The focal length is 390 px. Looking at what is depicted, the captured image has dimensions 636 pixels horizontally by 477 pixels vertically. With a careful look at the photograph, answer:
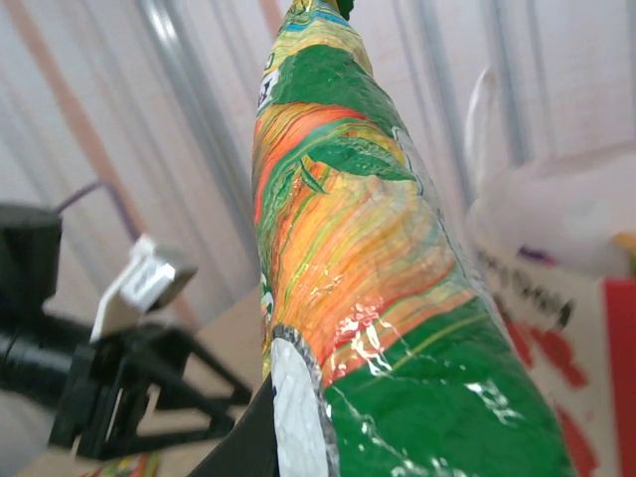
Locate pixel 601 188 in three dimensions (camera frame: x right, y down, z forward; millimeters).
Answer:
(236, -39, 320)

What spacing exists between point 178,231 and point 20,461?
0.497 metres

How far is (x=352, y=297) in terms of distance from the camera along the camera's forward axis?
0.069 metres

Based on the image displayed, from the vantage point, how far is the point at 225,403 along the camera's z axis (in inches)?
10.20

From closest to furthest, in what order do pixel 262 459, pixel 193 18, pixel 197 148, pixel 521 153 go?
pixel 262 459 → pixel 521 153 → pixel 193 18 → pixel 197 148

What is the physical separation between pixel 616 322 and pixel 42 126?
85.8 centimetres

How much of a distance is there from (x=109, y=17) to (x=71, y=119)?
23.0 cm

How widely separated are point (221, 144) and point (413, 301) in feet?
3.050

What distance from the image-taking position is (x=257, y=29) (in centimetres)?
71.0

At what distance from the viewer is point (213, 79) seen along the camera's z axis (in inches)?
33.75

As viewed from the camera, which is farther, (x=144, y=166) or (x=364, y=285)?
(x=144, y=166)

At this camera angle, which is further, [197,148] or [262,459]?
[197,148]

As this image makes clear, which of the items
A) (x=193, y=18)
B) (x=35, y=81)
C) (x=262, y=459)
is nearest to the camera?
(x=262, y=459)

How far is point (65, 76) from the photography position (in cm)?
72.8

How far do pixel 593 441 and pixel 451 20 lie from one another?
0.484 metres

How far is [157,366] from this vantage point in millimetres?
246

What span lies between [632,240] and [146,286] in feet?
1.252

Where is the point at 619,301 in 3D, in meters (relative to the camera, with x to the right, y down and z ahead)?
(0.131, 0.028, 0.167)

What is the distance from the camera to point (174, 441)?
237 millimetres

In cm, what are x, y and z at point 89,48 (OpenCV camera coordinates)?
(-44.0, -36.6, 75.6)

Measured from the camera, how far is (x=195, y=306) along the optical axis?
90.9cm

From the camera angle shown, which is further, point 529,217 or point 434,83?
point 434,83

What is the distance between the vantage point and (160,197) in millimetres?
854
